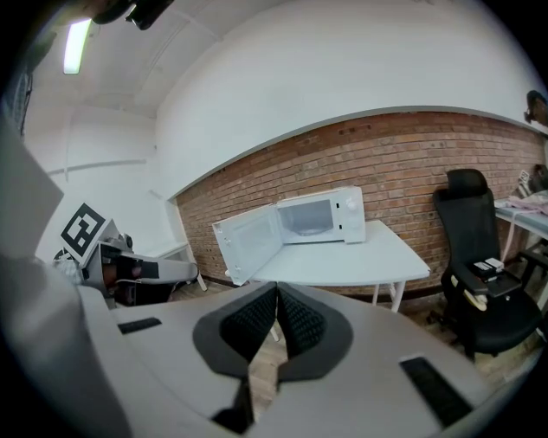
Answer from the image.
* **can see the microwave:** yes
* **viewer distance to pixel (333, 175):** 820 mm
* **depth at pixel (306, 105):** 646 mm
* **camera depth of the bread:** can't see any bread
